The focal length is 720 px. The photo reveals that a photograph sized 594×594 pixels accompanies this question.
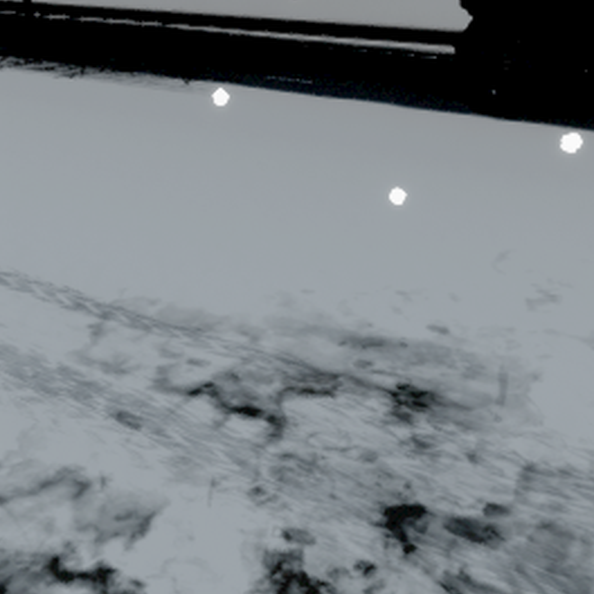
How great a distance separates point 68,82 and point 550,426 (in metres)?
7.96

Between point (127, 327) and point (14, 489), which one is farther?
point (127, 327)

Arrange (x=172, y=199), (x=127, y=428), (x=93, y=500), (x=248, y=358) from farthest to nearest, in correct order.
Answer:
(x=172, y=199) → (x=248, y=358) → (x=127, y=428) → (x=93, y=500)

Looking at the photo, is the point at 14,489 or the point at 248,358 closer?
the point at 14,489

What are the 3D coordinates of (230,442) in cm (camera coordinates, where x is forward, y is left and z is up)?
(307, 29, -63)

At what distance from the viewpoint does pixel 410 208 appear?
5.74 m

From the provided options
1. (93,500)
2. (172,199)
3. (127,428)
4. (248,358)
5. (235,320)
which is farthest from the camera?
(172,199)

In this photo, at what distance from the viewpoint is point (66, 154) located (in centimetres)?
669

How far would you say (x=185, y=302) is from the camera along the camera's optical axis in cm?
421

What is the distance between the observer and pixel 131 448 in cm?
298

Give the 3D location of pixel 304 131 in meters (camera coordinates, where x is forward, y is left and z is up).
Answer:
(7.53, -0.02, 1.55)

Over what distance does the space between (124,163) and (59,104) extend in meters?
2.39

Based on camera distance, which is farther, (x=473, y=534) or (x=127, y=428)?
(x=127, y=428)

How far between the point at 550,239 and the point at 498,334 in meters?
1.45

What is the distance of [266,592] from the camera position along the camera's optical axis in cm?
234

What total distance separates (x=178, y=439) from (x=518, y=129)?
5782 millimetres

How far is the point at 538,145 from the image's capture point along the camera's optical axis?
728 centimetres

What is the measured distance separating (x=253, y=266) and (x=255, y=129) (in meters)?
3.22

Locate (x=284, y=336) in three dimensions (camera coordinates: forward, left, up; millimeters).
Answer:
(3916, 83, -226)

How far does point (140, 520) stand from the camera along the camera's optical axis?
258 cm

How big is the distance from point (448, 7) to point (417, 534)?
12.0 m

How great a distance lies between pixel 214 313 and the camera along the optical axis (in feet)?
13.4

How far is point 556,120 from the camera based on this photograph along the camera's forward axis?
810 cm
